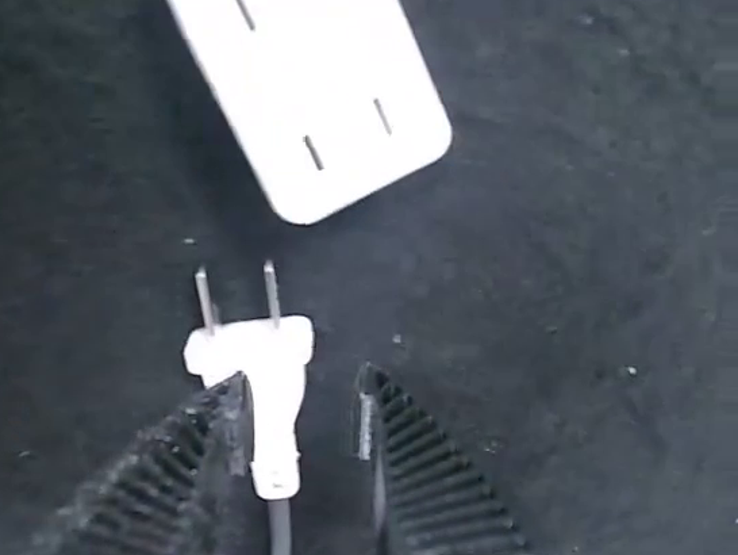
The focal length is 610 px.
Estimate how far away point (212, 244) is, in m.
0.116
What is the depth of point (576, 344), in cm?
12.9
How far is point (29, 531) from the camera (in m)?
0.132
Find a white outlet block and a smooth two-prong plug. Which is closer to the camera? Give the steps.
White outlet block: at (322, 84), depth ≈ 8.7 cm
Smooth two-prong plug: at (271, 348), depth ≈ 11.9 cm
Compare the depths: 8.7 < 11.9
Closer to the camera: white outlet block
